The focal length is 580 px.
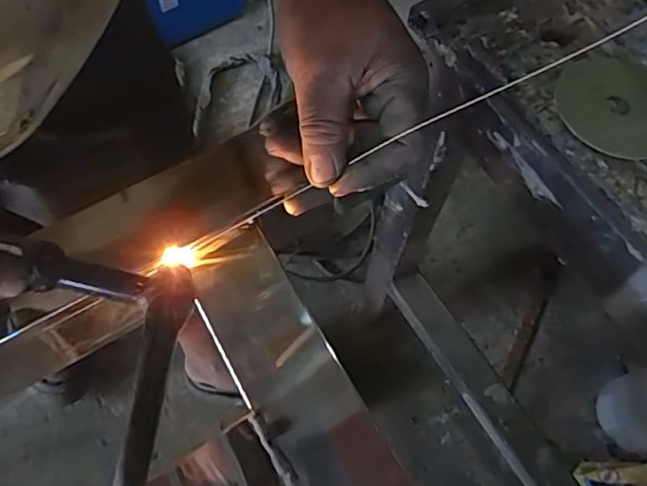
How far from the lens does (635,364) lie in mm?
996

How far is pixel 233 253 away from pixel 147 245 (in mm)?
47

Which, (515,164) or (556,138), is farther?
(515,164)

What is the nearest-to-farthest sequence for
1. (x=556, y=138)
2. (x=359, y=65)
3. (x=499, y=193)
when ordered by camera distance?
1. (x=359, y=65)
2. (x=556, y=138)
3. (x=499, y=193)

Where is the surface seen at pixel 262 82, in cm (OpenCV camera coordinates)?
(-13.0, -35.5, 121.7)

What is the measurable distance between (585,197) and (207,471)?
78.0cm

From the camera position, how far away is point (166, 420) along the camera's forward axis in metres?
1.004

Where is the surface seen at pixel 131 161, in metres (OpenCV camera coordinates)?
(-0.165, -0.073, 0.495)

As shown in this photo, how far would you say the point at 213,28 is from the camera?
1.261 meters

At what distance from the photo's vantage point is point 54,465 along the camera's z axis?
3.185 ft

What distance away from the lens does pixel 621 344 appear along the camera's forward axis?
3.315 feet

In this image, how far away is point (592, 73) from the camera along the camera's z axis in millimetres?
381

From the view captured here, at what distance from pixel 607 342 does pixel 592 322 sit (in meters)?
0.039

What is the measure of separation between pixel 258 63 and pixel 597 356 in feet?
2.882

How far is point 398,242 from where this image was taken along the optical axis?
72.3 centimetres

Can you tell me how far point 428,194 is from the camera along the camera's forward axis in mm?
583

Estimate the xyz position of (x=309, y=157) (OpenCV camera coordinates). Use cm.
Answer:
(-0.7, -4.5, 28.9)

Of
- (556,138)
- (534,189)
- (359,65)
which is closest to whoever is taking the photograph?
(359,65)

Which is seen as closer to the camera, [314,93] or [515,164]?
[314,93]

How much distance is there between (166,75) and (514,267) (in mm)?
748

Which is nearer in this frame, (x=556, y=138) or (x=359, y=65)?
(x=359, y=65)

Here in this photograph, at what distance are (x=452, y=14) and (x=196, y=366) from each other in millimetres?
701

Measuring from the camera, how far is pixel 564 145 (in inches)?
14.58
